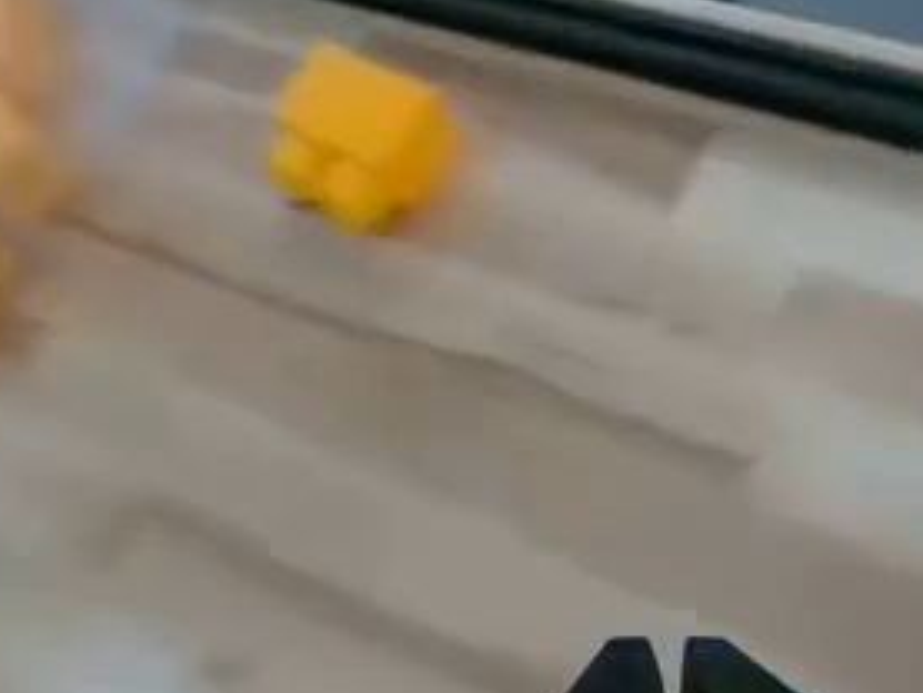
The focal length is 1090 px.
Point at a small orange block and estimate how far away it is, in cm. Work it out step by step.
Position in the image: (364, 148)
Edges: (278, 101), (439, 182)
Apparent size = √((439 − 278)² + (182 − 101)²) = 180 px
Actual size ≈ 7.5 cm
Distance from the camera = focal length × actual size ÷ apparent size = 1090 × 7.5 ÷ 180 = 45.4 cm
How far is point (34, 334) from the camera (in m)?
0.49
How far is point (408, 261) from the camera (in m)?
0.44
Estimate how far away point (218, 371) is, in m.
0.46
